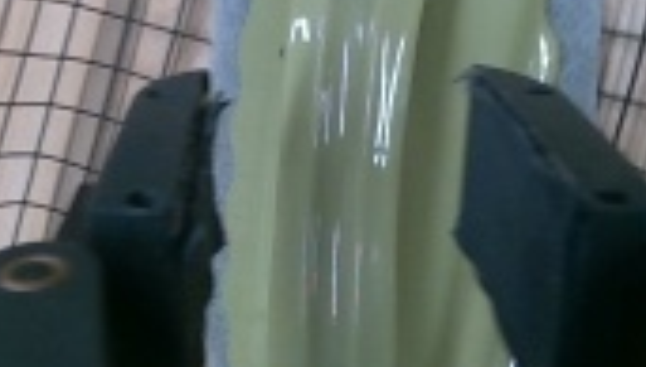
closest between the surface at x=300, y=157 and the surface at x=530, y=104: the surface at x=530, y=104
point-to-point distance the surface at x=255, y=134–the surface at x=542, y=43: 2.2 inches
the surface at x=474, y=35 depth (from camera): 5.9 inches
range to the surface at x=443, y=221: 5.9 inches
distance camera to the surface at x=417, y=28: 5.6 inches
